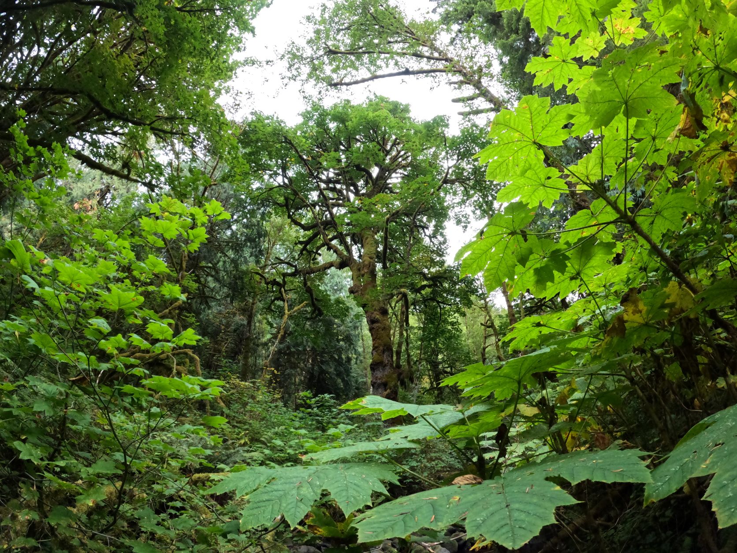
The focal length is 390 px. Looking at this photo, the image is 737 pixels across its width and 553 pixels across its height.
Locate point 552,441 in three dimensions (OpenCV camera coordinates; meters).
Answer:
(0.54, 0.48, 1.15)

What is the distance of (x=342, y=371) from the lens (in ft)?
52.4

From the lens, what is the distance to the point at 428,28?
11.1 m

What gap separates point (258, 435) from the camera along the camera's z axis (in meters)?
6.44

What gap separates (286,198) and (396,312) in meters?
4.57

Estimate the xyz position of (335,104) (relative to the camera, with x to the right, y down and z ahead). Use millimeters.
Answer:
(-929, -4867, 11125)

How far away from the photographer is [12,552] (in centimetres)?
170

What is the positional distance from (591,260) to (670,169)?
40 centimetres

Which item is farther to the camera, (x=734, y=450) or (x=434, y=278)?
(x=434, y=278)

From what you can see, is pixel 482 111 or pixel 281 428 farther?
pixel 482 111

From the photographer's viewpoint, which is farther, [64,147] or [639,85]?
[64,147]

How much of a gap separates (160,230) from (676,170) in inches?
93.1

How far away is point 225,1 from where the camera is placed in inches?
233

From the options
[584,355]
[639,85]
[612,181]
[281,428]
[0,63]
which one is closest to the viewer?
[639,85]

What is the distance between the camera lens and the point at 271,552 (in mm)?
2043

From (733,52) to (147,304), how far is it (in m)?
9.05

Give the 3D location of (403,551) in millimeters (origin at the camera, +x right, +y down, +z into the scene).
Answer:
(120, 939, 1342)

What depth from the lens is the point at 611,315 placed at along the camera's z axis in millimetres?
1324

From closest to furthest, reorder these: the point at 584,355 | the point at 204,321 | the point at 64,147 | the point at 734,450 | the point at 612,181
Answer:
the point at 734,450
the point at 612,181
the point at 584,355
the point at 64,147
the point at 204,321

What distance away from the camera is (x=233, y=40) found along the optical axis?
6375 mm

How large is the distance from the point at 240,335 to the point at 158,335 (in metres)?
13.0

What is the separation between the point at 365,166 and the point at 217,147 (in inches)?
220

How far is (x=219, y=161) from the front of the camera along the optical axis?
8.52 m
